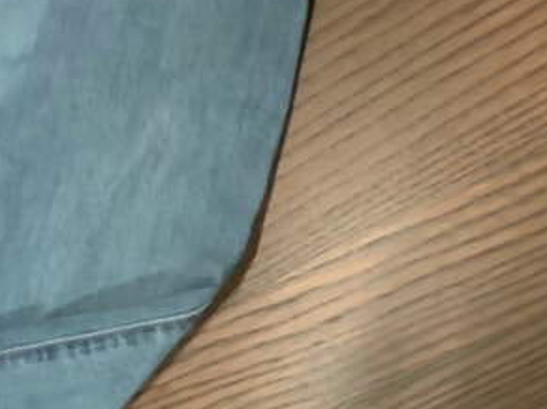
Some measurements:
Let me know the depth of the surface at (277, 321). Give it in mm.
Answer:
About 328 millimetres.
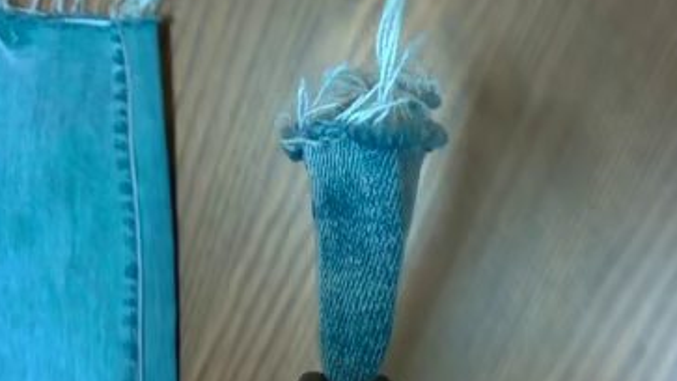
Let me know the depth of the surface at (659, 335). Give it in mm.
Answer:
About 274 millimetres.
